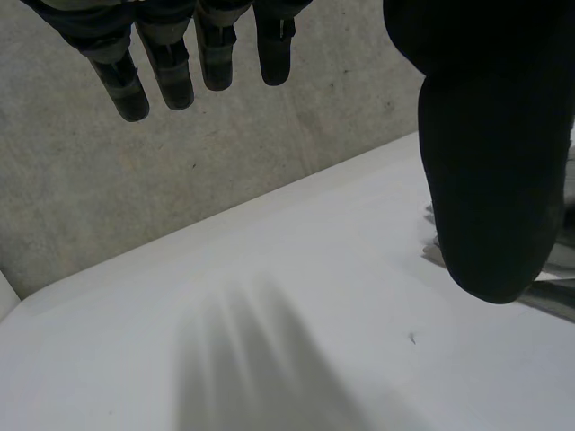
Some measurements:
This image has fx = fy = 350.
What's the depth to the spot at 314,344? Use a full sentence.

Measured from the camera, the spot at 314,344 is 24.7 cm away.

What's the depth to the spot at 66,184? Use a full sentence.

Measured from the camera, the spot at 66,184 is 55.9 cm away.

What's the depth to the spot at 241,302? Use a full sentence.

Measured from the camera, the spot at 241,302 is 32.6 cm away.

